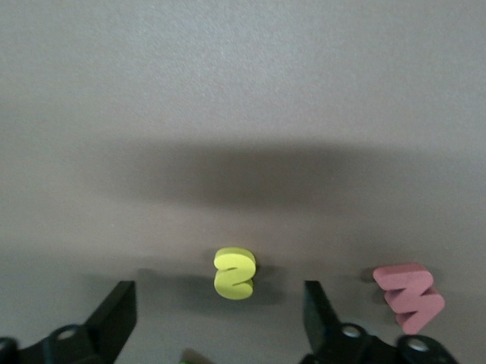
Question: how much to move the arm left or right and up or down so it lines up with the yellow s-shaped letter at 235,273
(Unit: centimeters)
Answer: 0.8 centimetres to the right, then 1.3 centimetres up

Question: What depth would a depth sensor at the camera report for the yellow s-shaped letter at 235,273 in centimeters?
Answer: 15.4 centimetres

